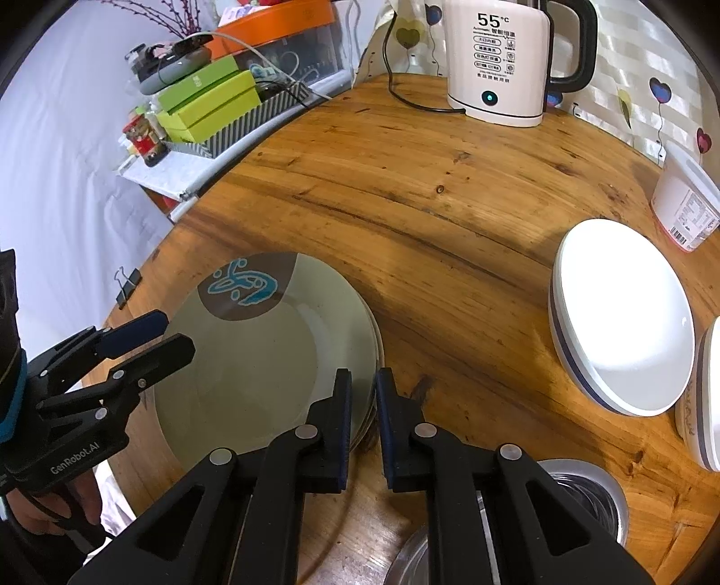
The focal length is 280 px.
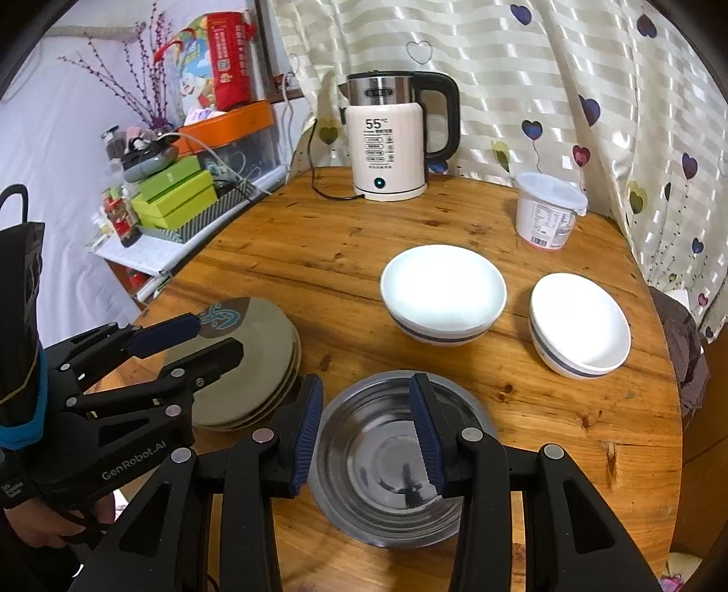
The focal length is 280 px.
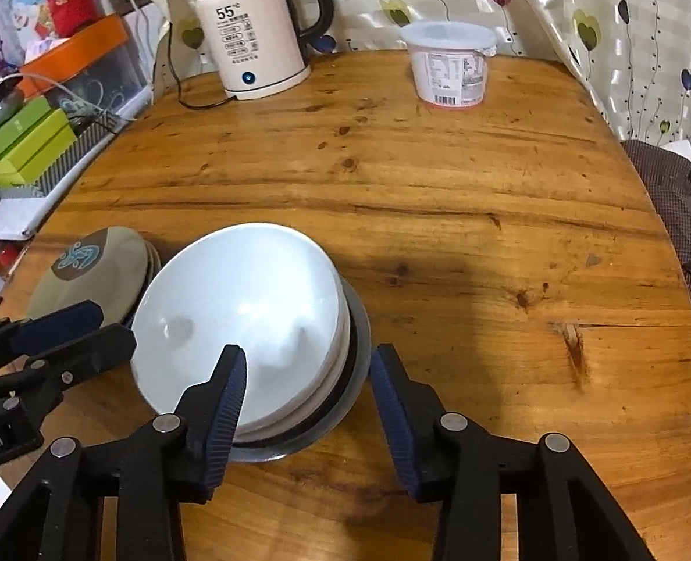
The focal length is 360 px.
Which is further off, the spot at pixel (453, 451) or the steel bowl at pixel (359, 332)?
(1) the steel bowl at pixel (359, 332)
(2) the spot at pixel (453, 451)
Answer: 1
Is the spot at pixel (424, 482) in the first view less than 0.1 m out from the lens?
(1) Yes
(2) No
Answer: 1
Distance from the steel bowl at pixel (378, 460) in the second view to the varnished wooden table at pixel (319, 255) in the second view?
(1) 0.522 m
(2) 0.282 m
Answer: 2
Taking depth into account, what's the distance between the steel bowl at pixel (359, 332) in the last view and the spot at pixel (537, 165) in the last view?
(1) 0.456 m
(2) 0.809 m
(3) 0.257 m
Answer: 3
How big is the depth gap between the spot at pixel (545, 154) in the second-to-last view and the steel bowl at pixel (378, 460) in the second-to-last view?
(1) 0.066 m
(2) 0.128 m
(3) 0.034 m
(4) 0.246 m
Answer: 4
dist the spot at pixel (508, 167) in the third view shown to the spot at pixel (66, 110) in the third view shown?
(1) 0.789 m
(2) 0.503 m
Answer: 1
